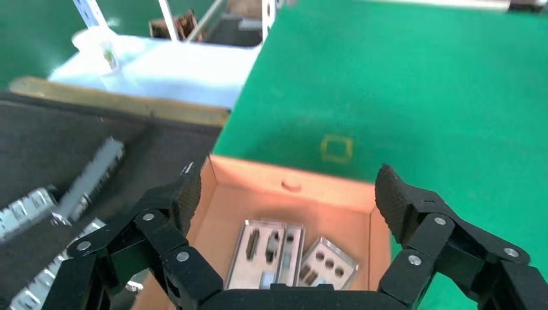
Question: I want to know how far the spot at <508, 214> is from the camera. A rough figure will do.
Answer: 30cm.

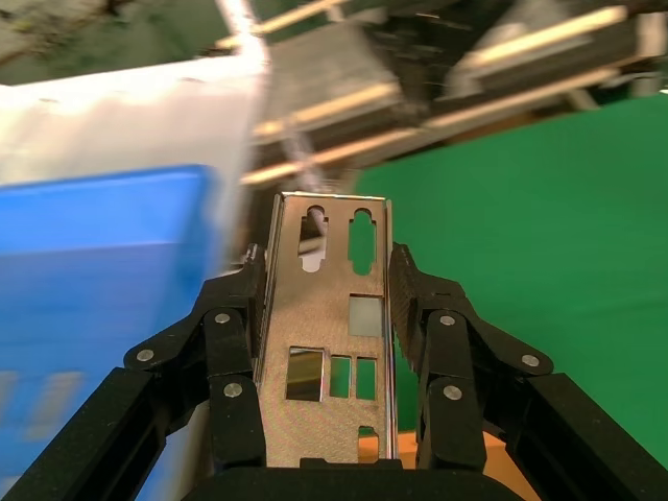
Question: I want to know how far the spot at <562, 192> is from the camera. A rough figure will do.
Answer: 67cm.

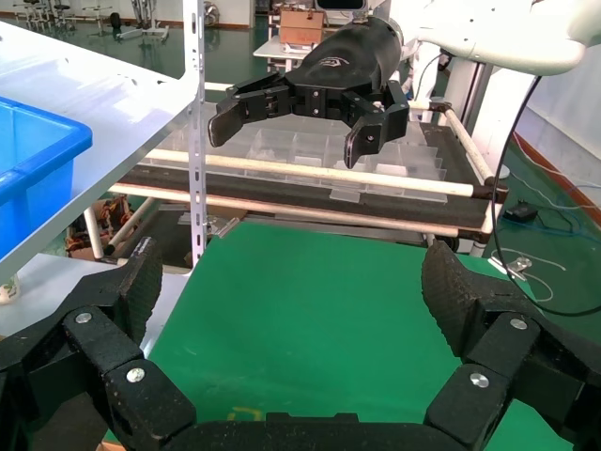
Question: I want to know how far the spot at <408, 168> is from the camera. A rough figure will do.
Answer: 112cm.

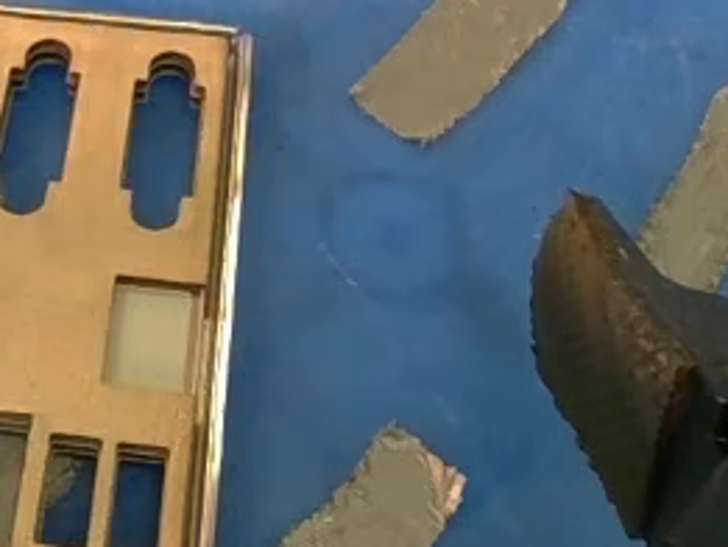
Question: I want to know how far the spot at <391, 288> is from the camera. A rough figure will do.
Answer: 23cm.

